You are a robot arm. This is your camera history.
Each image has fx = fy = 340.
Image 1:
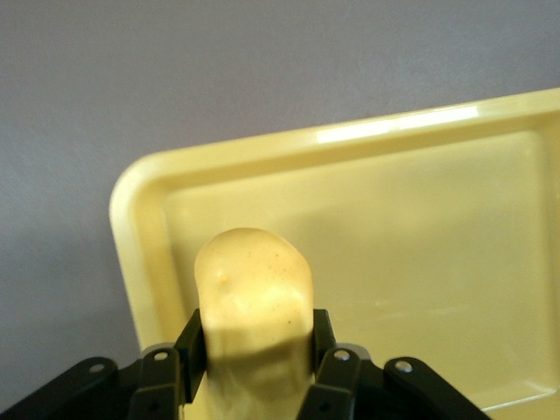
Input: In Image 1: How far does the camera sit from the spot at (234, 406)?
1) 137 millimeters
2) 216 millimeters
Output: 1)
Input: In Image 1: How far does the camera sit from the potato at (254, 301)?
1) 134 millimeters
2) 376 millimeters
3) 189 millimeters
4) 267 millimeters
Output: 1)
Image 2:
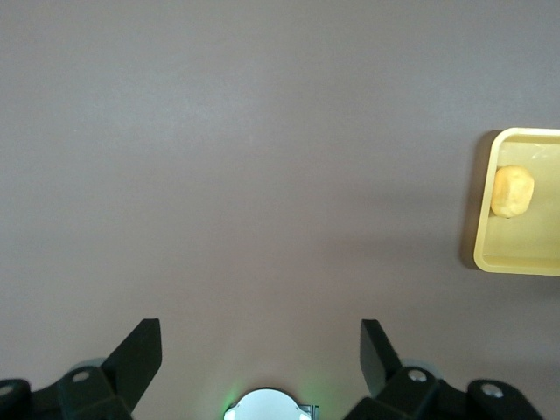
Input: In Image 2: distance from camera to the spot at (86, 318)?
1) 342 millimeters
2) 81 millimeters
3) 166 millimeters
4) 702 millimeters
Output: 4)
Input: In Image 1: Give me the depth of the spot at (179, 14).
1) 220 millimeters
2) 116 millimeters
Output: 1)
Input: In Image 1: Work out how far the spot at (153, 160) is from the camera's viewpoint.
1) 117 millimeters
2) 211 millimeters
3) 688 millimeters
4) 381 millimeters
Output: 2)
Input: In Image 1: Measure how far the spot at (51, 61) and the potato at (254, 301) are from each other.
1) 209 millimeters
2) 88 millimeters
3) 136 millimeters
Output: 1)
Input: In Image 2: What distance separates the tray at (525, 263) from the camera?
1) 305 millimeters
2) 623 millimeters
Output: 2)
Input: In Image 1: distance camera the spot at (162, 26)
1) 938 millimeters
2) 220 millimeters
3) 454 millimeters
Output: 2)
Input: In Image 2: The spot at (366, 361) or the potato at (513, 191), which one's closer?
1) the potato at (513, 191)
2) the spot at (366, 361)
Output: 2)
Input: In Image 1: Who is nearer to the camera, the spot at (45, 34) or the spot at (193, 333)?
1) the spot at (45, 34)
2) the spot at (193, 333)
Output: 2)
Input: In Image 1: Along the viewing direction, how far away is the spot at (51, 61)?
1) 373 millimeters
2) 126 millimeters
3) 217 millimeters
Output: 3)
